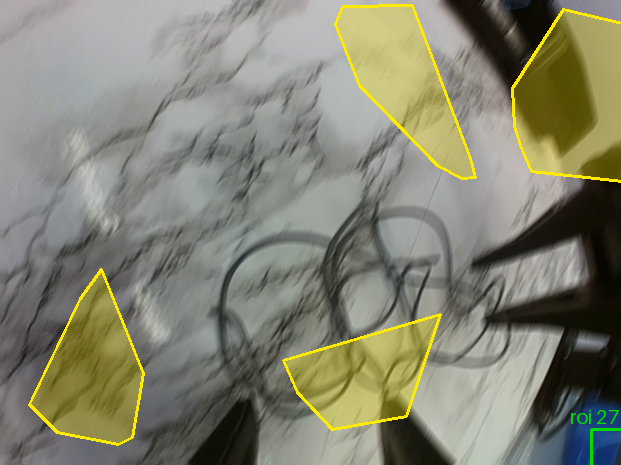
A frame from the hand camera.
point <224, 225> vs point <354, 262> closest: point <224, 225>
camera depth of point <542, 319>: 0.13m
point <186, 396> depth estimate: 0.10m
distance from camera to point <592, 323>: 0.11m
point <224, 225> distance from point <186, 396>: 0.06m
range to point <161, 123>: 0.10m
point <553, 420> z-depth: 0.35m
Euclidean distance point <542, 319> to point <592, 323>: 0.03m
